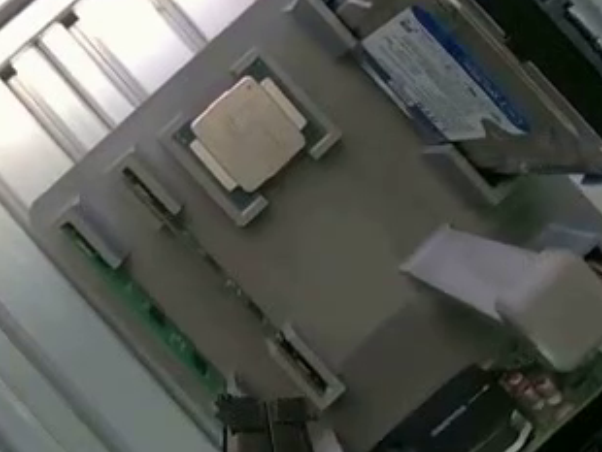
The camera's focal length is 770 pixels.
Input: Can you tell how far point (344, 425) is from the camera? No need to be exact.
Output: Point (344, 425) sits about 38 cm away.
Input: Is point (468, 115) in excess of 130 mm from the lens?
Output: yep
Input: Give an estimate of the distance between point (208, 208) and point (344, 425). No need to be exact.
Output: Roughly 12 cm.
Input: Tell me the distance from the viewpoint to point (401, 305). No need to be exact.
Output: 38 cm from the camera.
